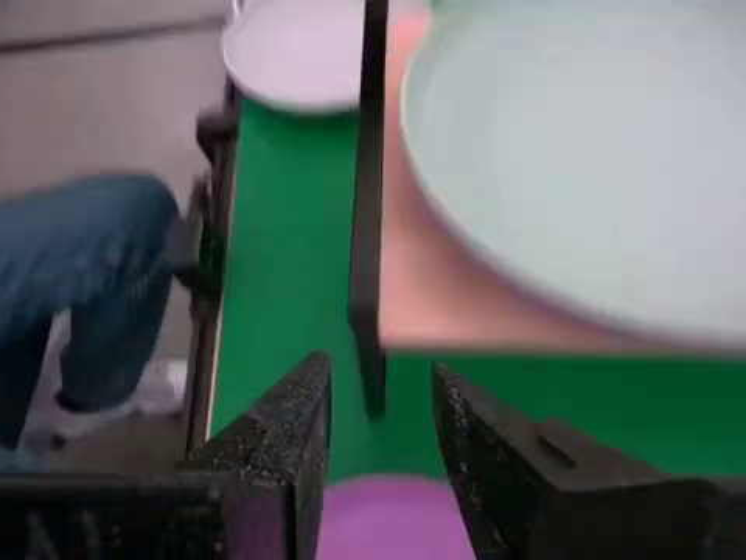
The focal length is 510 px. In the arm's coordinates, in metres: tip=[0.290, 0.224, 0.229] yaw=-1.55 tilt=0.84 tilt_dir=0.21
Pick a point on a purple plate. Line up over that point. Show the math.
Purple plate: at (390, 520)
Where the gripper would land: (416, 477)
Offset right in the picture ≈ -0.017 m
Offset up in the picture ≈ -0.025 m
Picture right, in the arm's axes = (cos(yaw), sin(yaw)) = (cos(-1.55), sin(-1.55)) = (0.021, -1.000)
Picture up, in the arm's axes = (-sin(yaw), cos(yaw)) = (1.000, 0.021)
Move = offset right * picture right + offset up * picture up = -0.017 * (0.021, -1.000) + (-0.025) * (1.000, 0.021) = (-0.025, 0.016) m
Target = tip + move = (0.290, 0.224) + (-0.025, 0.016) = (0.265, 0.240) m
Distance to move = sqrt((-0.025)^2 + 0.016^2) = 0.030 m
Lined up before moving (within 0.02 m)? 0.030 >= 0.02, so no
